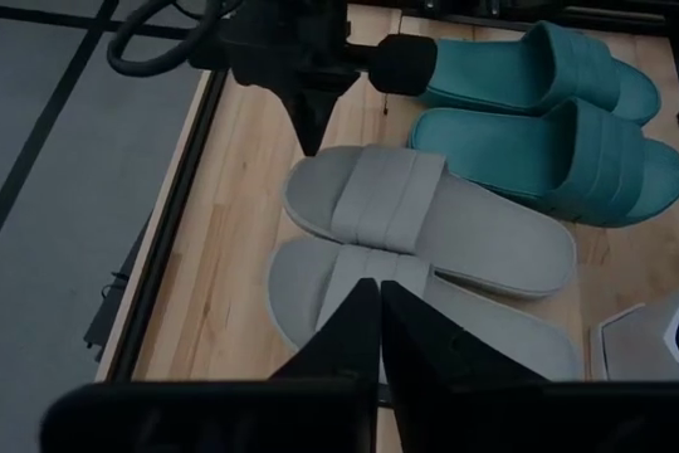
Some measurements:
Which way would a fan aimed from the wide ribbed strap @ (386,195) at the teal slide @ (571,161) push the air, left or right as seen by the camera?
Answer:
right
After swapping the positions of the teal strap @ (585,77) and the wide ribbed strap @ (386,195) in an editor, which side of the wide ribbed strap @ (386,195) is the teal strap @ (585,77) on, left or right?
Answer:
left
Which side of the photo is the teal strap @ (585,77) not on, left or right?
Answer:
left
